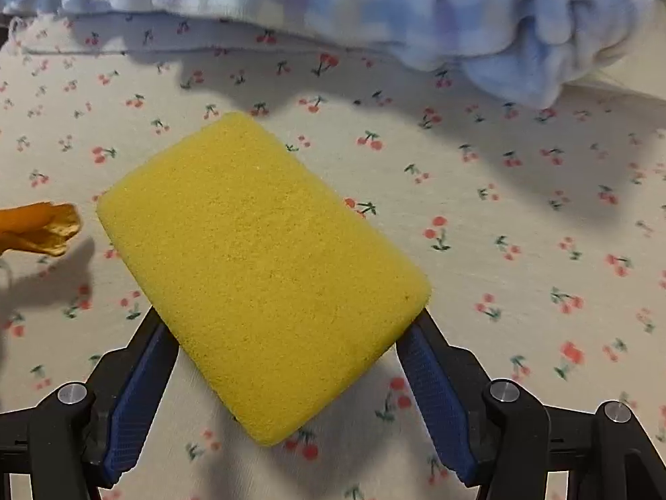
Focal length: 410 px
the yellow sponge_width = 5.7 centimetres.
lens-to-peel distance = 15.8 centimetres.
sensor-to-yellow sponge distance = 10.0 centimetres.
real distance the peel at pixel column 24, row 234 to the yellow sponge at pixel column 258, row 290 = 12.6 centimetres.
